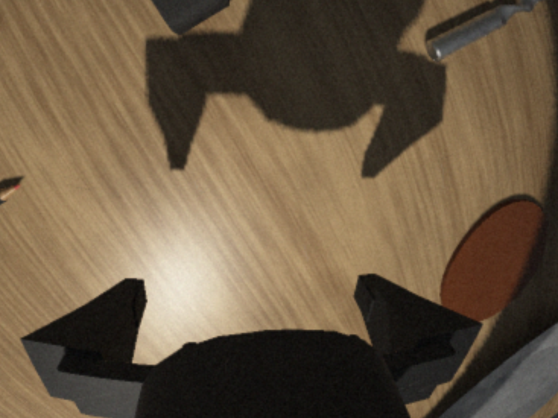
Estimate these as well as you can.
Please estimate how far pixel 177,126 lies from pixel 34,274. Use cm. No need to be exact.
Approximately 13 cm
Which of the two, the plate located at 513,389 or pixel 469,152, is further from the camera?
The plate located at 513,389
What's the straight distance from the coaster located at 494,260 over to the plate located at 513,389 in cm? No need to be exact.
Approximately 24 cm
